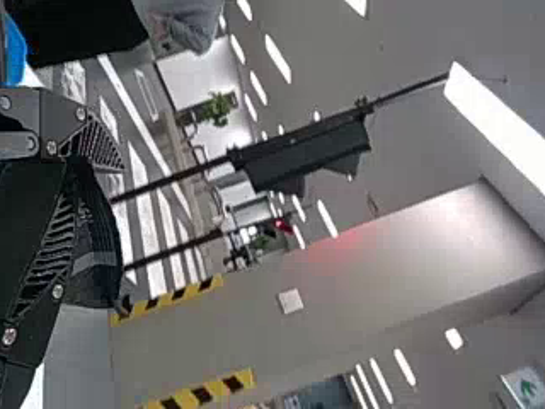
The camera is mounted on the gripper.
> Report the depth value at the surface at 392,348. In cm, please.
It's 258.9 cm away.
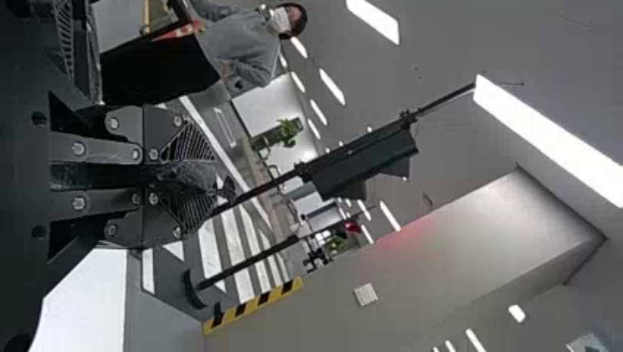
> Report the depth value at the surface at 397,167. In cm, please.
It's 217.0 cm away.
